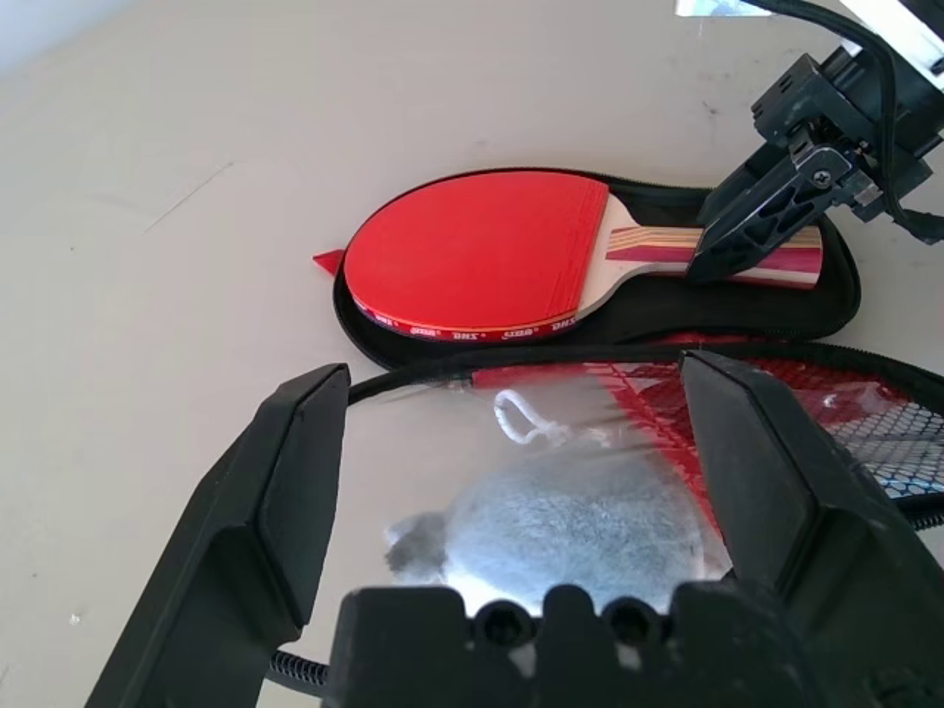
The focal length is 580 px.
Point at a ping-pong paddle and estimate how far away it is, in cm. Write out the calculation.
Location: (493, 257)
Edge pixels: (345, 260), (692, 251)
Apparent size = sqrt((692 - 345)**2 + (260 - 251)**2) = 347 px
Physical size ~ 19.0 cm
Depth = focal length * physical size / apparent size = 580 * 19.0 / 347 = 31.8 cm
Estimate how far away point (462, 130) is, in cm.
44.5
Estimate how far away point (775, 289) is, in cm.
28.9
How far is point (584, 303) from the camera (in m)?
0.29
